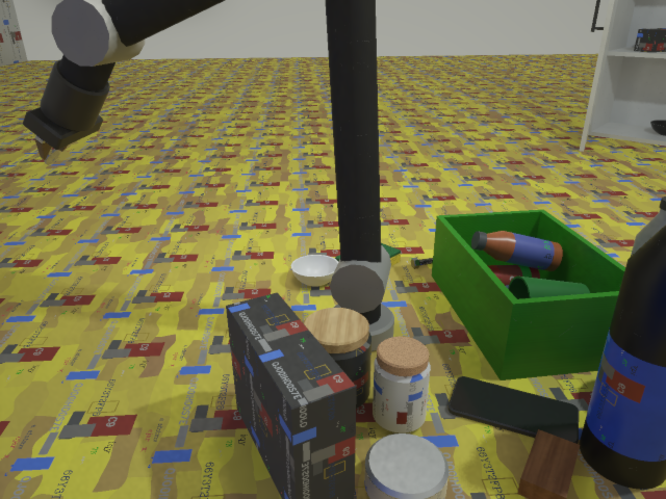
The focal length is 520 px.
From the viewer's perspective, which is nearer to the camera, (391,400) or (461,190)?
(391,400)

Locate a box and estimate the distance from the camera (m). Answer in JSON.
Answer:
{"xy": [292, 400], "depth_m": 0.446}

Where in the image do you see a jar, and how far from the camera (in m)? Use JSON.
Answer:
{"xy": [401, 384], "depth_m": 0.576}

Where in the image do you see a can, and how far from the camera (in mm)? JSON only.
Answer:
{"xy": [405, 469], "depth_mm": 524}

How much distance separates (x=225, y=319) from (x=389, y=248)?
0.35 meters

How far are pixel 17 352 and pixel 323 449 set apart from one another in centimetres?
53.5

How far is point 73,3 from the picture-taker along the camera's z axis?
0.61m

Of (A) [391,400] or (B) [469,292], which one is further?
(B) [469,292]

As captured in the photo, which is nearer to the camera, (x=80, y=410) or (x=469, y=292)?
(x=80, y=410)

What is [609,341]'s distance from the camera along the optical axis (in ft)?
1.72

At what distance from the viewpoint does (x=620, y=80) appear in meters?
2.04

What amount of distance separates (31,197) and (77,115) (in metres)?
0.81

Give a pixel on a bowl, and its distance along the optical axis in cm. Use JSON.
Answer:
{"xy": [314, 268], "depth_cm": 97.3}

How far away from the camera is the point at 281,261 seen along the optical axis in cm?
102.3

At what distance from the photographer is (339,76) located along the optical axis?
0.62m

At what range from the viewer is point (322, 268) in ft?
3.19

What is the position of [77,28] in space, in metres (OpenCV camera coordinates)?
(-0.304, -0.263, 0.620)

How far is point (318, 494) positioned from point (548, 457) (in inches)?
9.80

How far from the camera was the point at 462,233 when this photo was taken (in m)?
0.93

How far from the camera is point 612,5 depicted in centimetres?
155.8

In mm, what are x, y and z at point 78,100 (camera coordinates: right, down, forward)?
(-334, -196, 683)
